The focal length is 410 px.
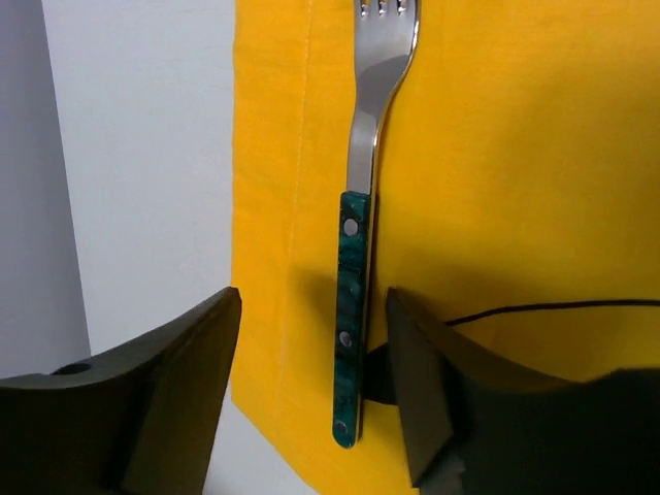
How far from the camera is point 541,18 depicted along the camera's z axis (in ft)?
0.312

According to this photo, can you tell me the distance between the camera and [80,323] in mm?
502

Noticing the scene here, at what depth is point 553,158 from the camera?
101mm

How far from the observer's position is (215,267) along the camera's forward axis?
232 millimetres

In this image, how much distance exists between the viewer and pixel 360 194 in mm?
139

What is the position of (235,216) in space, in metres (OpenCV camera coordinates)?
(-0.048, -0.019, 0.203)

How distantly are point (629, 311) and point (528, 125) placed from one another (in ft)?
0.172

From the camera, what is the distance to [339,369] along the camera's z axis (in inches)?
6.57

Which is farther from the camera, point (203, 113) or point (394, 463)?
point (203, 113)

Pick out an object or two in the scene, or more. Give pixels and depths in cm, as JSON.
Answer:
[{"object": "speckled green handle", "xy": [356, 259], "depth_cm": 14.5}]

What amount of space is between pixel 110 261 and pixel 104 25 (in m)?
0.189

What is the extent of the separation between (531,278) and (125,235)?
0.303 metres

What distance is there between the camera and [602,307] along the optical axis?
101 mm

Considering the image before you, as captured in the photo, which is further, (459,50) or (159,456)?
(459,50)

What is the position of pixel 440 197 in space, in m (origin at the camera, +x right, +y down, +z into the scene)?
(0.034, -0.017, 0.124)

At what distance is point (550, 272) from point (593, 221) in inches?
0.67

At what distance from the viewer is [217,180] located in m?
0.212

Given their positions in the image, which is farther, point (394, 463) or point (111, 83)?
point (111, 83)
